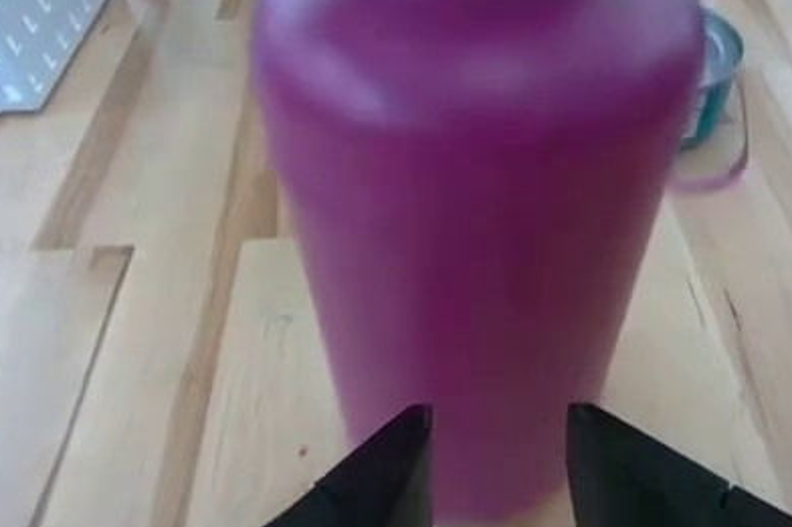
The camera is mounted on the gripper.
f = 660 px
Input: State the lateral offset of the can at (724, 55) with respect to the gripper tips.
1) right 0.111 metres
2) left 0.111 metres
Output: 1) right 0.111 metres
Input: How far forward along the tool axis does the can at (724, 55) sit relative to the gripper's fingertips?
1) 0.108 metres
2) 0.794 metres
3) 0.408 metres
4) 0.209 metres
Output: 4) 0.209 metres
